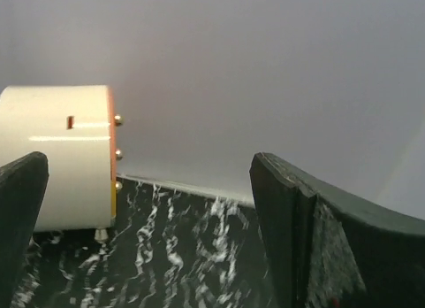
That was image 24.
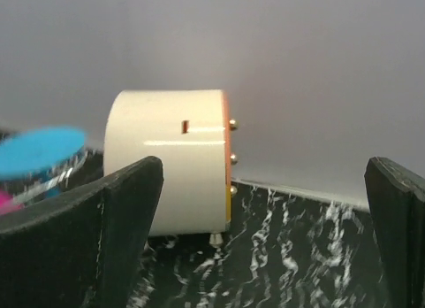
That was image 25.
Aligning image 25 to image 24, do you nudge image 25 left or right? Left.
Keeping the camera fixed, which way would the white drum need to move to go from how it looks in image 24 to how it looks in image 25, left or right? Right.
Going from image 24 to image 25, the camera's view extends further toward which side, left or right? Left.
